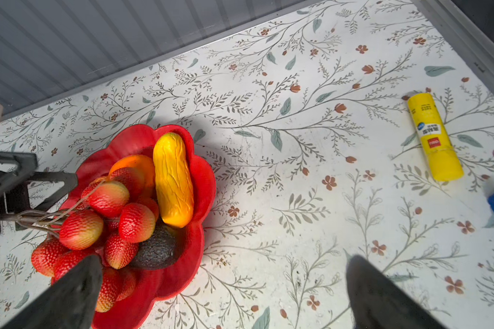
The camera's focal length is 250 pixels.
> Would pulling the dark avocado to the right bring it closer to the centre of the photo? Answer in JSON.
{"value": "yes"}
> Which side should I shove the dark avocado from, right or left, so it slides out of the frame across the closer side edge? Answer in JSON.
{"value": "right"}
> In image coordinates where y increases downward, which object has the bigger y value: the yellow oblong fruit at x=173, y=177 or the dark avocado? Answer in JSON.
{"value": "the dark avocado"}
